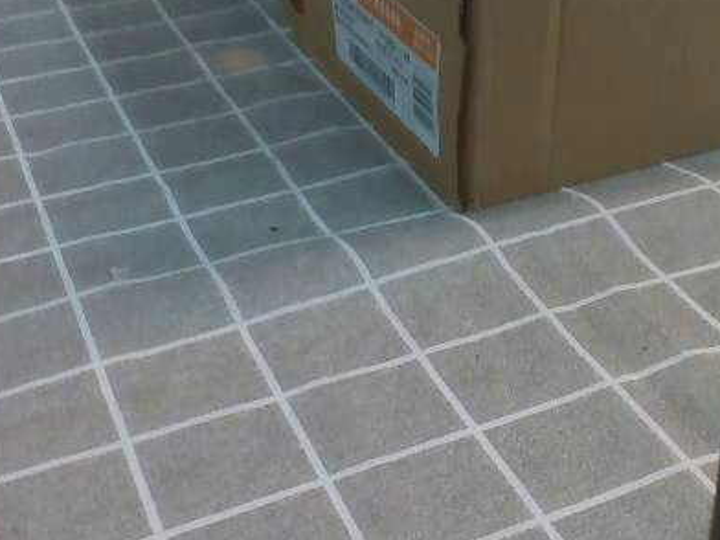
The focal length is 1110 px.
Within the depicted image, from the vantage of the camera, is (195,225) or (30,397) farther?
(195,225)

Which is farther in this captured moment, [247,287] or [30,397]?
[247,287]

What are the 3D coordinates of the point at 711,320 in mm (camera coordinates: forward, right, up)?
(371, 117, -17)

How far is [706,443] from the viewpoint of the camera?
324 mm

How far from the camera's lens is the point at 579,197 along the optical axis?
0.435 meters

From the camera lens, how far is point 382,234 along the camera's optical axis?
1.377 ft

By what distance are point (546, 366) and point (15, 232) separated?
21.0 centimetres

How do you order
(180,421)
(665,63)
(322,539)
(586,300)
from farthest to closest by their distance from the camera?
1. (665,63)
2. (586,300)
3. (180,421)
4. (322,539)

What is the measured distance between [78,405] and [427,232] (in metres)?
0.145

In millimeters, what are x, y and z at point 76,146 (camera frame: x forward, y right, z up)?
(484, -122, 54)

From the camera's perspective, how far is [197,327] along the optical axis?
37.7cm

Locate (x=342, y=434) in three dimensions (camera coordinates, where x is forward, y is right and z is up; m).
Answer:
(0.333, -0.005, -0.049)

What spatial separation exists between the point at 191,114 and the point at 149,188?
6.4 cm

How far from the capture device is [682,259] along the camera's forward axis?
0.399 meters

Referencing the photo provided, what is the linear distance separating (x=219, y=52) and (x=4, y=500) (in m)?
0.300

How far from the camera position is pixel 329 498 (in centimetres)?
31.2

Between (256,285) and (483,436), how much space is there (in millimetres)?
107

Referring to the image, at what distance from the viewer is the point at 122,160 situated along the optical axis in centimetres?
47.3

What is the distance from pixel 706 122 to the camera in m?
0.452

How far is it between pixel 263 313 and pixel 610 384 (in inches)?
4.67

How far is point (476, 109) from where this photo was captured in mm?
404

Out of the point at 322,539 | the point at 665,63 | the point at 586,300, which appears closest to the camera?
the point at 322,539

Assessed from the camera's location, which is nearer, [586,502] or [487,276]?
[586,502]
